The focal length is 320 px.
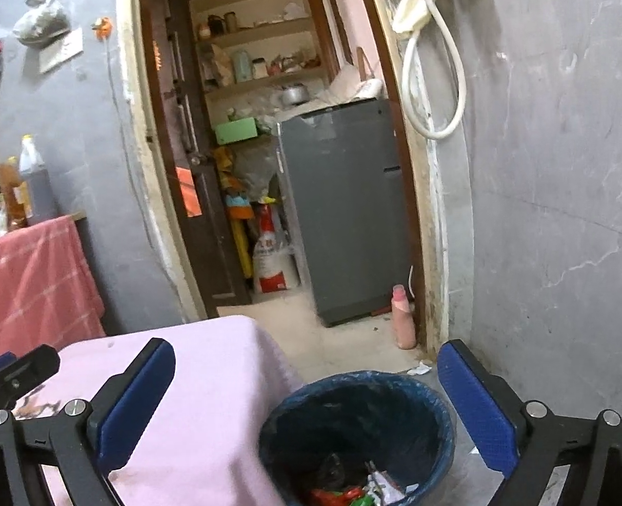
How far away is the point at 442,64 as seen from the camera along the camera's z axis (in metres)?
0.669

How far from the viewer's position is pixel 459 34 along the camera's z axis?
22.45 inches

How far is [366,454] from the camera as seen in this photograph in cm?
51.1

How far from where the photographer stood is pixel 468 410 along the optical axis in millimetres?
82

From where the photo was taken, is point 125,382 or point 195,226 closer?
point 125,382

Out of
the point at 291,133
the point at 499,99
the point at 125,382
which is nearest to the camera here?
the point at 125,382

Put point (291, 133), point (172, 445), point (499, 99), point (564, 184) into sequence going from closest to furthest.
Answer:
1. point (172, 445)
2. point (564, 184)
3. point (499, 99)
4. point (291, 133)

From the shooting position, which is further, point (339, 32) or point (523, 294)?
point (339, 32)

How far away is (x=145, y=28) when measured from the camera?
65.2 cm

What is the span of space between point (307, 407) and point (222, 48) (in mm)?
2145

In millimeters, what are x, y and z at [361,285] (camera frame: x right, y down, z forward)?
(203, 131, 1260)

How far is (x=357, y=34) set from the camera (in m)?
1.365

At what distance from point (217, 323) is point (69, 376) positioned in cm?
29.9

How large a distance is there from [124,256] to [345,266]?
31.45 inches

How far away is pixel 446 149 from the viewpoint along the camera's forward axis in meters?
0.745

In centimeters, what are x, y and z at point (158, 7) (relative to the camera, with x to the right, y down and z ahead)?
(-80.9, -131.9, 116.3)

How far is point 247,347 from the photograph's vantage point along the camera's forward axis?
43.0 cm

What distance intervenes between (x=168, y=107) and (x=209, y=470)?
1.604 m

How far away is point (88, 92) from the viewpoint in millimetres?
609

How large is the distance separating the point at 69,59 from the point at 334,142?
0.940 metres

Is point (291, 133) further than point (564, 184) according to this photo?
Yes

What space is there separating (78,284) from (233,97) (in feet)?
5.279

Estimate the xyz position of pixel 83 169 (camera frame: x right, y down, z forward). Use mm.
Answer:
(-613, -225, 670)
